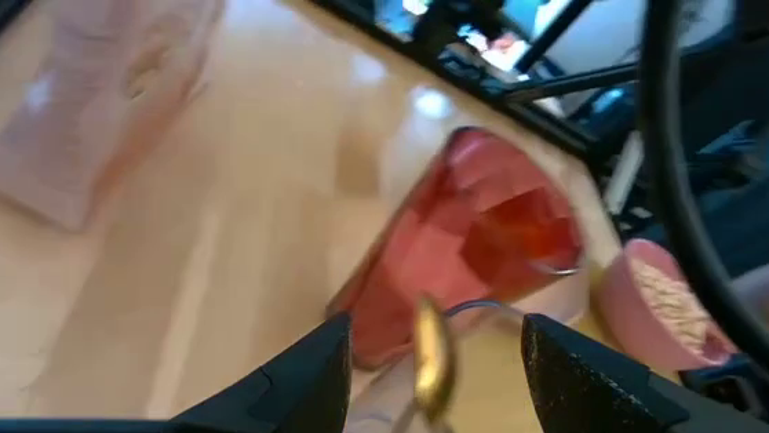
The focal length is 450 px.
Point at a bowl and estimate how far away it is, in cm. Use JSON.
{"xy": [649, 342], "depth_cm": 46.5}
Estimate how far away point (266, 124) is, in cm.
39.3
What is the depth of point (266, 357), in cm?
27.7
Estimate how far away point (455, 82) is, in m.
0.66
